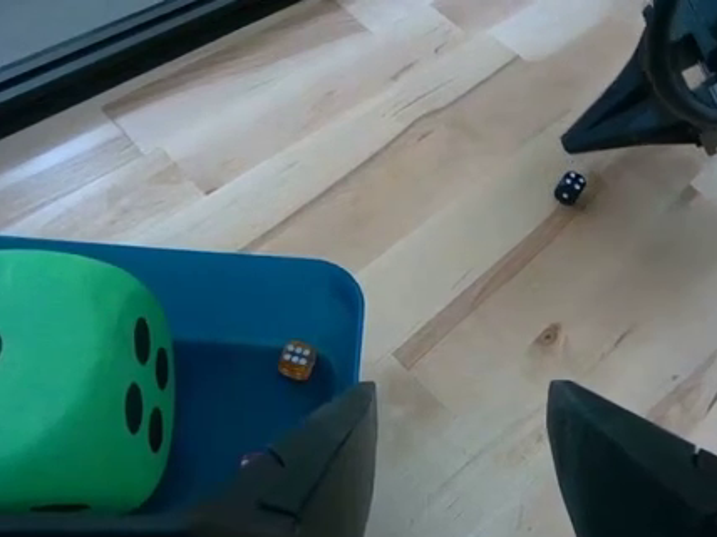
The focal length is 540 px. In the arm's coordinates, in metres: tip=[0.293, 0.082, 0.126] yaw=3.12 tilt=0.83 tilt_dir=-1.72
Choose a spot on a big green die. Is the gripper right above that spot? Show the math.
Big green die: at (27, 352)
Going straight down, the gripper lands at: (394, 497)
Gap right in the picture ≈ -0.120 m
Gap up in the picture ≈ 0.027 m
Picture right, in the arm's axes = (cos(yaw), sin(yaw)) = (cos(3.12), sin(3.12)) = (-1.000, 0.022)
Picture up, in the arm's axes = (-sin(yaw), cos(yaw)) = (-0.022, -1.000)
Move = gap right · picture right + gap up · picture up = -0.120 · (-1.000, 0.022) + 0.027 · (-0.022, -1.000) = (0.119, -0.030) m
Target = tip + move = (0.293, 0.082) + (0.119, -0.030) = (0.412, 0.052) m
Distance to move = √(0.119² + (-0.030)²) = 0.123 m
Lined up (within 0.02 m)? 0.123 ≥ 0.02, so no
